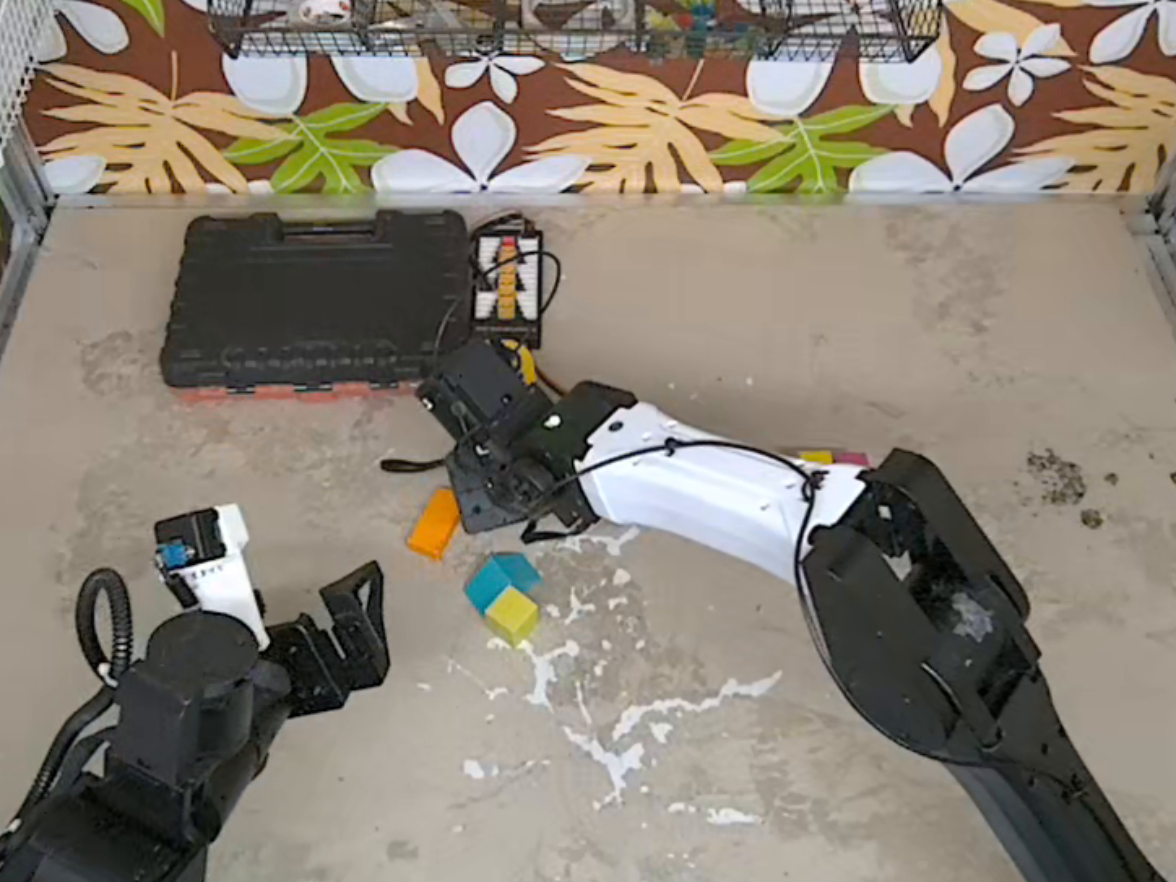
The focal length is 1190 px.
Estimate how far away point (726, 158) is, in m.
1.228
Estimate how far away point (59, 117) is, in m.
1.185
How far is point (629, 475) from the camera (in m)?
0.690
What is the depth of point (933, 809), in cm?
85.7
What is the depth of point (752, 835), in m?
0.846
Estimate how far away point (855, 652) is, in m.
0.590
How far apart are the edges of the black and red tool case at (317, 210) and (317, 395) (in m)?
0.214
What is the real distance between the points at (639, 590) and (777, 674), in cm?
12.5
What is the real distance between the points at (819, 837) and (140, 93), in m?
0.892
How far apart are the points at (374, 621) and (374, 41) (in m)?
0.448
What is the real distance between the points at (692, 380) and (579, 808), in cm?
39.0
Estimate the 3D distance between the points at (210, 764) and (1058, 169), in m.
1.030
